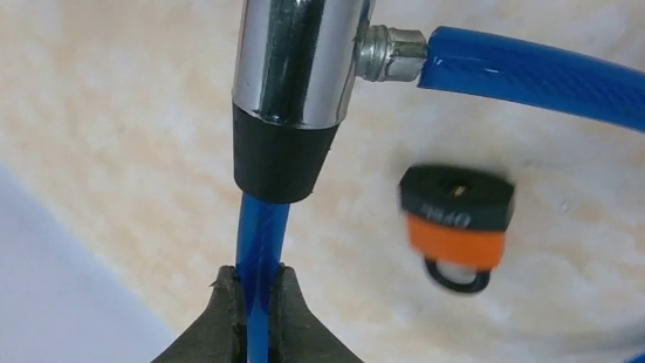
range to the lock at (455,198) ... 21 cm
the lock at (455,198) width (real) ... 4 cm
